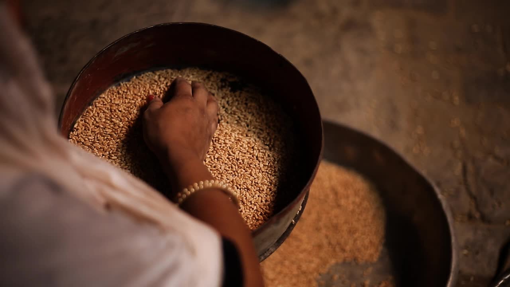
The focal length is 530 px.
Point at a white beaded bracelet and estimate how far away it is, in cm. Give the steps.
Position in the image: (204, 186)
Endpoints: (177, 193), (236, 192)
Apparent span = sqrt((236 - 177)^2 + (193 - 192)^2) = 59 px
True span: about 6.2 cm
Depth = focal length * true span / apparent span = 530 * 6.2 / 59 = 55.7 cm
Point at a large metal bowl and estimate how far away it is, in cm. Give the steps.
Position in the image: (211, 57)
Endpoints: (111, 43), (322, 145)
Apparent span = sqrt((322 - 111)^2 + (145 - 43)^2) = 234 px
True span: about 30.9 cm
Depth = focal length * true span / apparent span = 530 * 30.9 / 234 = 70.0 cm
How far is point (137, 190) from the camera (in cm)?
45.7
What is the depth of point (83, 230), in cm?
41.1
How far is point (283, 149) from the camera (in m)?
0.711
